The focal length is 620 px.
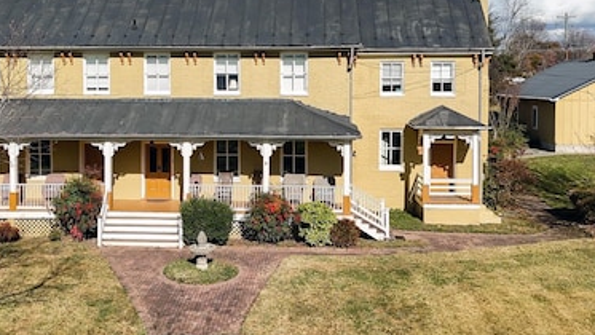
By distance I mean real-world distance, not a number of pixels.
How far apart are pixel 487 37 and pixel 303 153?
8.19m

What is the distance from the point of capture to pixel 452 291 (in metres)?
15.8

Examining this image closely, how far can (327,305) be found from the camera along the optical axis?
48.5ft

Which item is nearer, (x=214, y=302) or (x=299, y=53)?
(x=214, y=302)

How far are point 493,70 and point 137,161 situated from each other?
2928cm

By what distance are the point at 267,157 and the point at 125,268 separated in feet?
20.2

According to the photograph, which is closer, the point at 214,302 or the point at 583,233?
the point at 214,302

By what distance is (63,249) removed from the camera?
18715 millimetres

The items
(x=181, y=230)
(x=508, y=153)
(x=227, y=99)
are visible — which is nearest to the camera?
(x=181, y=230)

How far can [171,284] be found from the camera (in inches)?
625

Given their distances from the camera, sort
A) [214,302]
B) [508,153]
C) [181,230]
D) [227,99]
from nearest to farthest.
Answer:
1. [214,302]
2. [181,230]
3. [227,99]
4. [508,153]

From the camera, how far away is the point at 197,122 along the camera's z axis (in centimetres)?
2146

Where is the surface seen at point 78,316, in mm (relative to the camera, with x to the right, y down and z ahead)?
(-4999, 3413, 13859)

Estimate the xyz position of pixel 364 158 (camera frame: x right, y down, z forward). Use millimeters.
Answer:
(2569, -348, 24600)

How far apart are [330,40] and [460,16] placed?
585cm

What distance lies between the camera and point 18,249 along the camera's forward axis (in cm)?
1875

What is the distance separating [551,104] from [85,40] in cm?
2804

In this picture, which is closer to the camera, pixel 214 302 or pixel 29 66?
pixel 214 302

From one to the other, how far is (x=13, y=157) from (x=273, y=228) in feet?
29.9

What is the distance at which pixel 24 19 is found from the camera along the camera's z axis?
23173 millimetres

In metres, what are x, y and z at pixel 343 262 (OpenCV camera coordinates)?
(1.29, 2.71, 18.01)

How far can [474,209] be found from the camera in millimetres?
22958

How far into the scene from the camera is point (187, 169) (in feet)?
68.3
